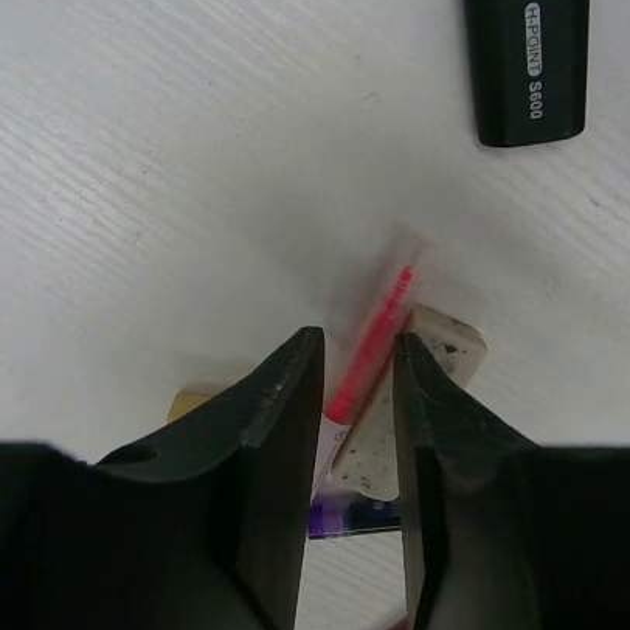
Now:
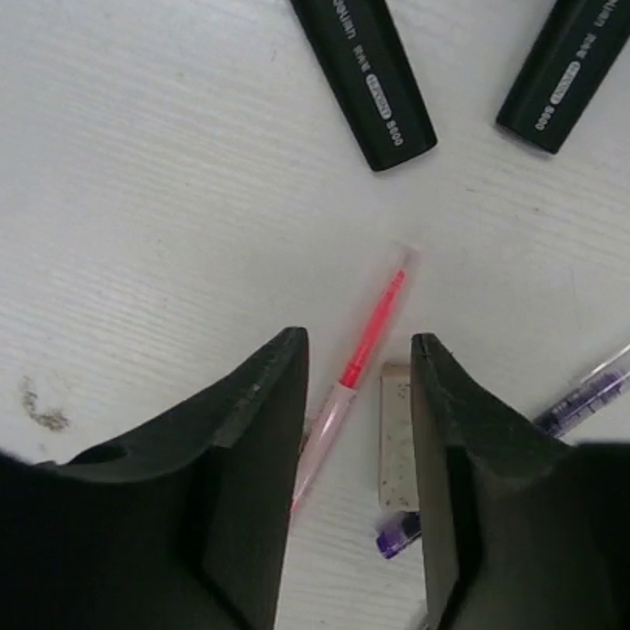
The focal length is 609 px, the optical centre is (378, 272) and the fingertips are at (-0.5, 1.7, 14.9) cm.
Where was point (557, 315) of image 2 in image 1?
out of view
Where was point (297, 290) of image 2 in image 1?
[322, 266]
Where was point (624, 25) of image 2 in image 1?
out of view
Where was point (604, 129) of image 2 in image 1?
out of view
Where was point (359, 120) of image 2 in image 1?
[501, 67]
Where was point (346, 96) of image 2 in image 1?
[492, 25]
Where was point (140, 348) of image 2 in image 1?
[86, 288]
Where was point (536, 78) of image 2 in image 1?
out of view
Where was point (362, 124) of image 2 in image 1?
[503, 75]
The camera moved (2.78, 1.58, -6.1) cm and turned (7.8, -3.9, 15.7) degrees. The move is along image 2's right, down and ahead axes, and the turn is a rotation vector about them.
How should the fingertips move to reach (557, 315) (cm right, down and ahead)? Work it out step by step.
Match in image 1: out of view, so can't triangulate
Depth by eye ≈ 22.2 cm
Right of the camera = (x - centre x) · depth / focal length = (557 - 378) · 22.2 / 609 = 6.5 cm
Down from the camera = (y - centre y) · depth / focal length = (315 - 272) · 22.2 / 609 = 1.6 cm
From the fingertips = (right, down, depth) - fingertips = (6.5, 1.6, 22.2) - (-0.5, 1.7, 14.9) = (7.0, -0.1, 7.3) cm
If I closed now, would that point be between the fingertips? no
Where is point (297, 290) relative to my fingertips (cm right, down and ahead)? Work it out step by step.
Match in image 1: (322, 266)
Lens distortion: small
With the camera's turn undone = (322, 266) rotated by (-7.8, 3.9, -15.7) degrees = (375, 358)
Shift in x = 375 - 297 = 78 px
Pixels from centre = 375 - 378 = -3 px
Depth = (focal length · move right - pixels from centre · move ahead) / shift = (609 · 2.78 - (-3) · (-6.1)) / 78 = (1693.02 - 18.3) / 78 = 1674.72 / 78 = 21.5 cm
Right of the camera = (x - centre x) · depth / focal length = (297 - 378) · 21.5 / 609 = -2.9 cm
Down from the camera = (y - centre y) · depth / focal length = (290 - 272) · 21.5 / 609 = 0.6 cm
From the fingertips = (right, down, depth) - fingertips = (-2.9, 0.6, 21.5) - (-0.5, 1.7, 14.9) = (-2.4, -1.1, 6.6) cm
If I closed now, would that point be between the fingertips? no
